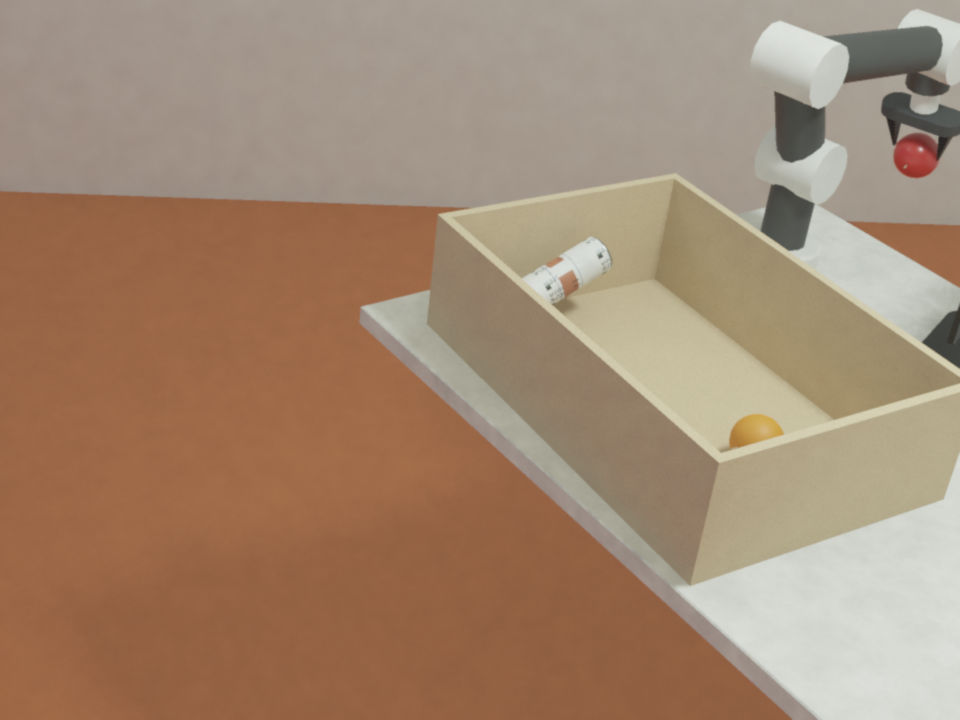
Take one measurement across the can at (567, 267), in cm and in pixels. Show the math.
Real size ≈ 5.2 cm
Edges: (560, 255), (579, 287)
Size in the image = √((579 - 560)² + (287 - 255)²) = 37 px
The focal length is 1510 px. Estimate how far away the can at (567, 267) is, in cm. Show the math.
Depth = focal length · real size / size in the image = 1510 · 5.2 / 37 = 212.2 cm
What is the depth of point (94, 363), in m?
3.58
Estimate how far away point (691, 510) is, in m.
1.64
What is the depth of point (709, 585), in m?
1.68
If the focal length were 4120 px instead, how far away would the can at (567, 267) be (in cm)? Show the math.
Depth = focal length · real size / size in the image = 4120 · 5.2 / 37 = 579.0 cm
